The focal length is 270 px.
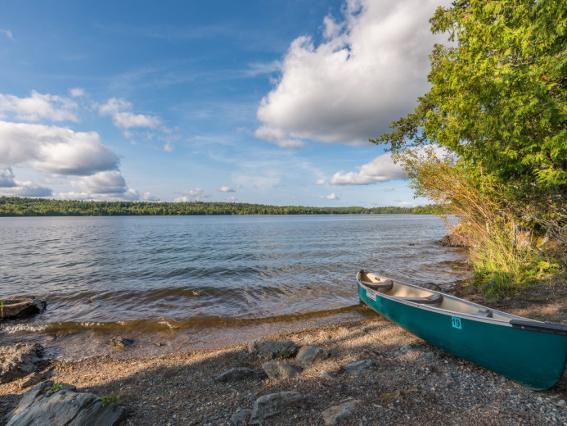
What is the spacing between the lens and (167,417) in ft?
14.0

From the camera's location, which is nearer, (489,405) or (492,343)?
(489,405)

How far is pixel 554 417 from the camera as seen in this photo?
3.88 meters

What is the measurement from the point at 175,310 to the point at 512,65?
14476 millimetres

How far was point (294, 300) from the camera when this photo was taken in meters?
12.6

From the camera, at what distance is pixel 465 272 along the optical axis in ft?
57.0

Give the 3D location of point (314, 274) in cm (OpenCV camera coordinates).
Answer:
(198, 395, 1756)

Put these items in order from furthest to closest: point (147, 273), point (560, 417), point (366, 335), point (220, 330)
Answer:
point (147, 273) → point (220, 330) → point (366, 335) → point (560, 417)

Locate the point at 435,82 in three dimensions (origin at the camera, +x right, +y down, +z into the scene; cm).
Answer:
(653, -562, 1183)

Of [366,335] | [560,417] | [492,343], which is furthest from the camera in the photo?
[366,335]

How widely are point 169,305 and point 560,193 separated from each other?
51.9 feet

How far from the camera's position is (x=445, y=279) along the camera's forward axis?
1563cm

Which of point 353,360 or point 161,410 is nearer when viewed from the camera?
point 161,410

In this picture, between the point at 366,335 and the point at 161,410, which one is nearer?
the point at 161,410

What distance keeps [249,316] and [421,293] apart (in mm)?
6369

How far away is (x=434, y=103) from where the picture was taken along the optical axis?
1391 centimetres

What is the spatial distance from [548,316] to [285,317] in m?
8.02

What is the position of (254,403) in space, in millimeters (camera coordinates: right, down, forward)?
(-460, 3007, 4258)

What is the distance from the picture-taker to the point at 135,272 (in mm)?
18209

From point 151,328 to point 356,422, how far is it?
828cm

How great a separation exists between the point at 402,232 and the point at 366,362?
4818 cm

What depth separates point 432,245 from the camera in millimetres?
30847

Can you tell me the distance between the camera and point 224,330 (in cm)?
958
